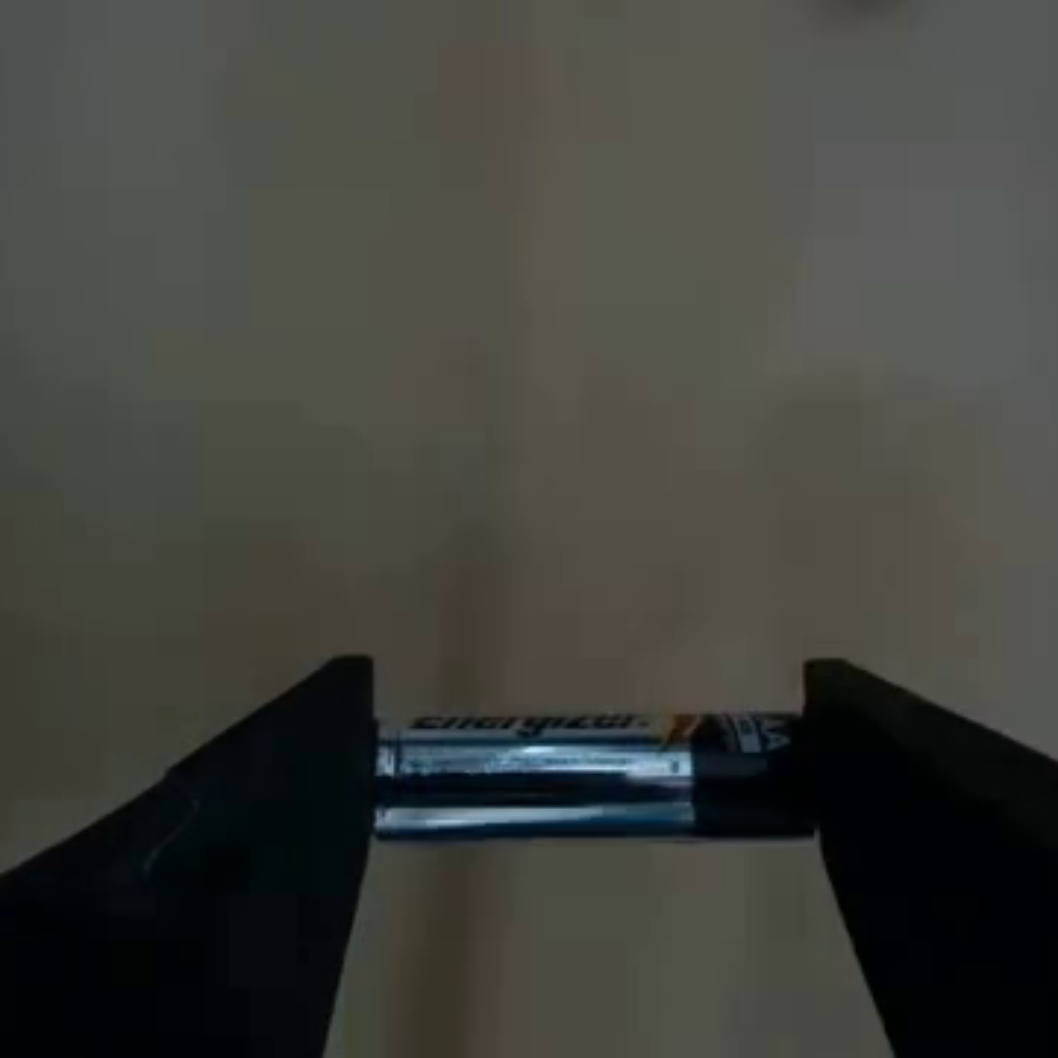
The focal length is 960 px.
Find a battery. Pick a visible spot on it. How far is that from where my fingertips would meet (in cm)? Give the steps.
Where the fingertips would meet: pixel (585, 696), depth ≈ 10.9 cm
Battery: pixel (598, 774), depth ≈ 9.8 cm
Forward = object depth − fingertip depth = 9.8 − 10.9 = -1.1 cm
Right of the fingertips ≈ 0.0 cm
Down from the fingertips ≈ 0.6 cm
Distance = √(forward² + right² + down²) = √((-1.1)² + 0.0² + 0.6²) = 1.3 cm
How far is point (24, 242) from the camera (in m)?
0.12
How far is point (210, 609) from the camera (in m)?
0.13
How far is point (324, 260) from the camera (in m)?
0.13
